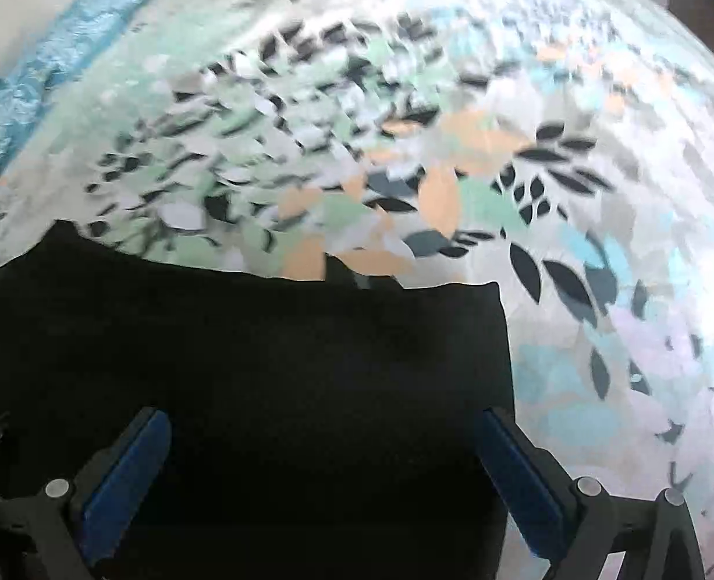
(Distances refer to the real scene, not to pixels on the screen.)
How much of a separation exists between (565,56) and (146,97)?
0.515 metres

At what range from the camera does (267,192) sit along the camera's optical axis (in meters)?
0.239

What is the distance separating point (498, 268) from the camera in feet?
0.600

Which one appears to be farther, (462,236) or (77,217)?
(77,217)

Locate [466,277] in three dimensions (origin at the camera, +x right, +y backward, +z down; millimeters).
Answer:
(58, -183, -7)

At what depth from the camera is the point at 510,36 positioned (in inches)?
11.90

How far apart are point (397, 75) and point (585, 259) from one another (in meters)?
0.227

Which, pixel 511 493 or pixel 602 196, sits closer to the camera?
pixel 511 493

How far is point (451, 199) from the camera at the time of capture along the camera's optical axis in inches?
8.28

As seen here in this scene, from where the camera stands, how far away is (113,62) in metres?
0.478

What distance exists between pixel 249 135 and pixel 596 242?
27.9 cm

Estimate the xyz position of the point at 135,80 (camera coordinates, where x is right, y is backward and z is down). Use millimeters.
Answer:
(-327, -401, -329)

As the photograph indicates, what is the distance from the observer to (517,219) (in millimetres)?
197

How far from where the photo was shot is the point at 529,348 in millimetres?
161

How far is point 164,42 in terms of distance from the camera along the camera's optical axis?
1.498 ft

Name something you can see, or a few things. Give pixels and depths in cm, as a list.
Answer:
- pants [256, 372]: 15.0 cm

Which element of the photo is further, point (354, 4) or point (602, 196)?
point (354, 4)

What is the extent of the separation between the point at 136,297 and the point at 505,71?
35.7 cm
